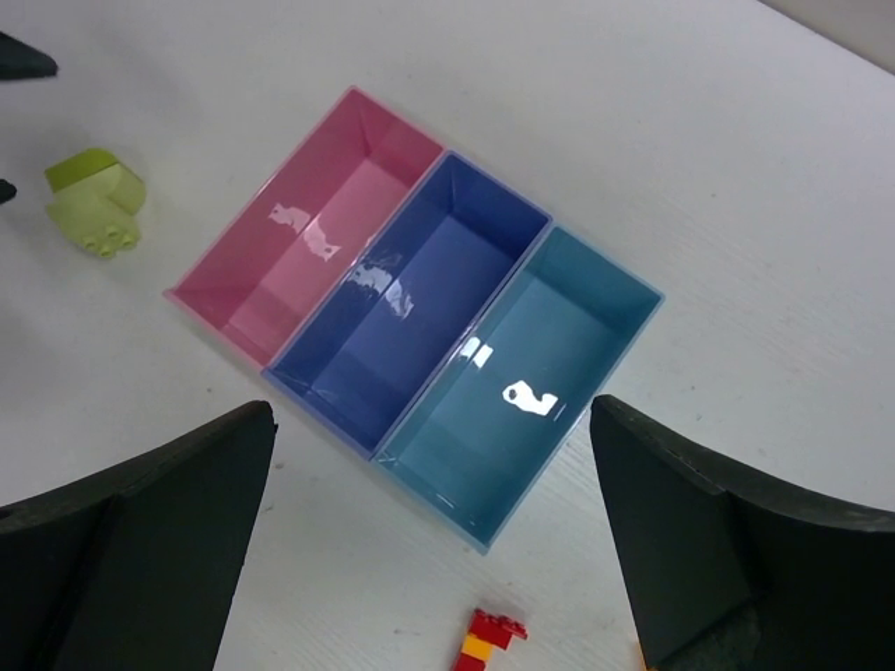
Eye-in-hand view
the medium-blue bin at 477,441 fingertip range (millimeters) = 206
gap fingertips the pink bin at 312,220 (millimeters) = 273
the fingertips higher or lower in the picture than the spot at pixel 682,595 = higher
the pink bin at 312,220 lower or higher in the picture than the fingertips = higher
